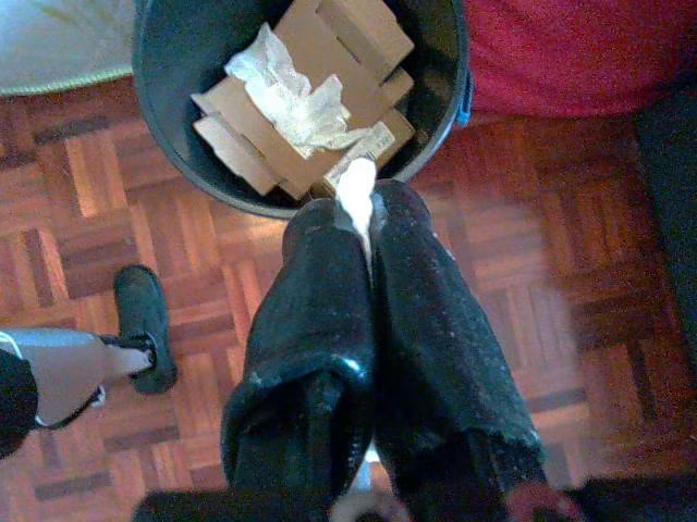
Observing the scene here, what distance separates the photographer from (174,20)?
426 millimetres

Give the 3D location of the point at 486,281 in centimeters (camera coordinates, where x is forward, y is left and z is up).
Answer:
(68.2, -22.2, -3.3)

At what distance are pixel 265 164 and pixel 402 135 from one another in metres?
0.168

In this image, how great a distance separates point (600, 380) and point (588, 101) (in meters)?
0.417

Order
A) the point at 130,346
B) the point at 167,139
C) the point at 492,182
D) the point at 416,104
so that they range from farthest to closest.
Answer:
the point at 492,182, the point at 130,346, the point at 416,104, the point at 167,139

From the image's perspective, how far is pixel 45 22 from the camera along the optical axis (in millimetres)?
528

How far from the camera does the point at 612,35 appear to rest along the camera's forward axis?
455mm

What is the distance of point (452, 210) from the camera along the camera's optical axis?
0.681m

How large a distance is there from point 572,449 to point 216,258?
632 mm

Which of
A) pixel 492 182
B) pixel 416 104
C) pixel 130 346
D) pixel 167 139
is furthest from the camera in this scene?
pixel 492 182

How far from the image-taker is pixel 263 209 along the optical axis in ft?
1.347

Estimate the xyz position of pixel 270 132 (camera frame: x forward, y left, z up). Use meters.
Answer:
(0.540, 0.091, 0.159)

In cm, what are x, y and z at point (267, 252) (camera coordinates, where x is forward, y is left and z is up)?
(68.0, 12.0, 1.1)

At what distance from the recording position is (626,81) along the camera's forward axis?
52.5 cm

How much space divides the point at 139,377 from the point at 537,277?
62.5 cm

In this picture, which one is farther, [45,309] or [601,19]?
[45,309]

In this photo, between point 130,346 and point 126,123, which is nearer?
point 130,346

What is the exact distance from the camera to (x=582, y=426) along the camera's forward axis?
0.675 metres

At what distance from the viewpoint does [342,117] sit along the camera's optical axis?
53.9cm

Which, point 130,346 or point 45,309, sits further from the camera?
point 45,309

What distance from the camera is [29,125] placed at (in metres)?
0.698

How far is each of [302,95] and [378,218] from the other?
0.508 m

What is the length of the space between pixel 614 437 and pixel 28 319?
0.943m
